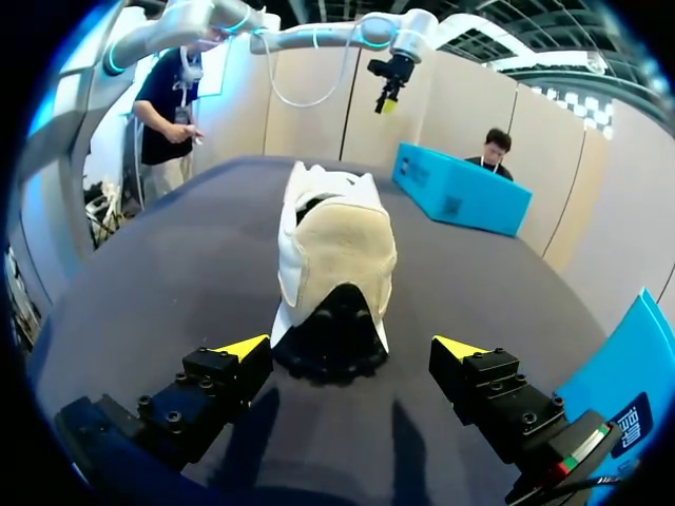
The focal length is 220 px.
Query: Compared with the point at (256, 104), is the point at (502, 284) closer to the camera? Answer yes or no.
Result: yes
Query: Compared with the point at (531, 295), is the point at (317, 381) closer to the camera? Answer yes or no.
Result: yes
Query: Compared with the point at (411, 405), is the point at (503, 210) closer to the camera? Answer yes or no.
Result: no
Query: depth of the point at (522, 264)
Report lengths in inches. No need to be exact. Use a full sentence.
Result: From the viewpoint of this photo, the point at (522, 264) is 15 inches away.
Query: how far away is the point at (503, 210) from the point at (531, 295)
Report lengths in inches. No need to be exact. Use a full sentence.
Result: Measured in 3D, the distance from the point at (531, 295) to the point at (503, 210) is 11 inches.
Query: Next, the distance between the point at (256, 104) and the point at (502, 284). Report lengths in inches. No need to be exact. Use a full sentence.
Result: The segment joining the point at (256, 104) and the point at (502, 284) has a length of 86 inches.
